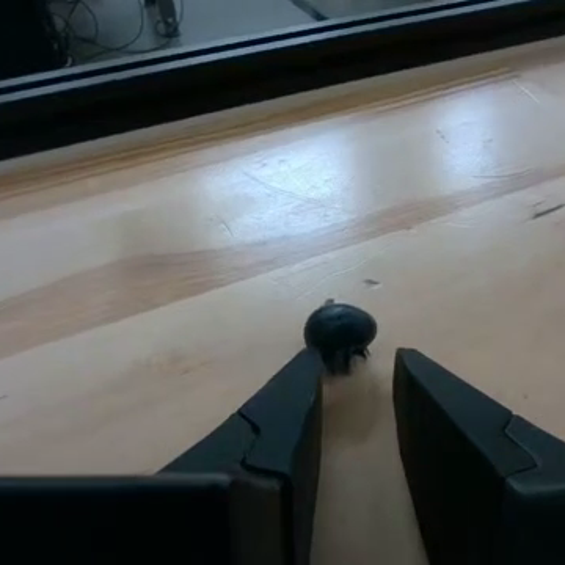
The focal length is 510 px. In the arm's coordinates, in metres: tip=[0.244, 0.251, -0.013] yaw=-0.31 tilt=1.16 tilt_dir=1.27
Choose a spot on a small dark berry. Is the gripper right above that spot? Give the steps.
Small dark berry: at (341, 328)
Where the gripper would land: (366, 387)
Offset right in the picture ≈ -0.006 m
Offset up in the picture ≈ 0.008 m
Picture right, in the arm's axes = (cos(yaw), sin(yaw)) = (cos(-0.31), sin(-0.31)) = (0.952, -0.305)
Picture up, in the arm's axes = (-sin(yaw), cos(yaw)) = (0.305, 0.952)
Move = offset right × picture right + offset up × picture up = -0.006 × (0.952, -0.305) + 0.008 × (0.305, 0.952) = (-0.003, 0.009) m
New position = tip + move = (0.244, 0.251) + (-0.003, 0.009) = (0.241, 0.260) m
Distance to move = √((-0.003)² + 0.009²) = 0.009 m
Lined up (within 0.02 m)? 0.009 < 0.02, so yes
